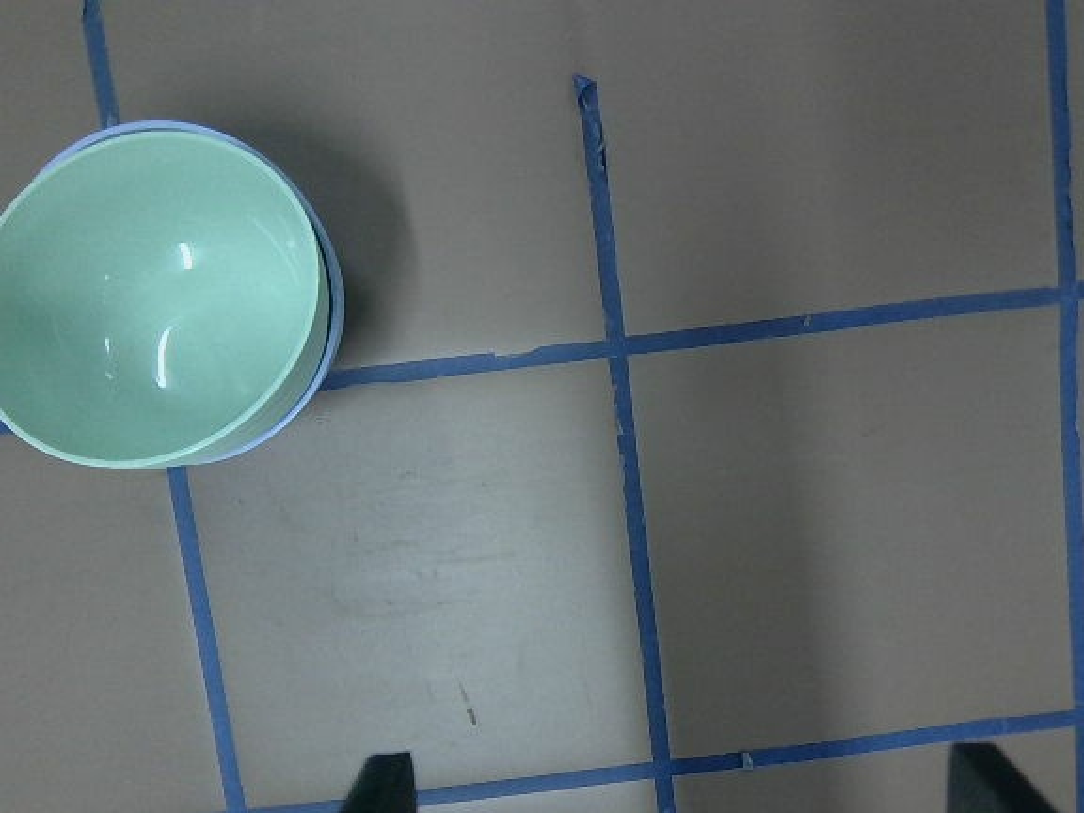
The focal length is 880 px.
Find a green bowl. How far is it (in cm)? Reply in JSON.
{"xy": [151, 320], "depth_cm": 44.8}
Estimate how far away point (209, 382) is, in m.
0.456
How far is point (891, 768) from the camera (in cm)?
51.8
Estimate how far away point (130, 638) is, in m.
0.487
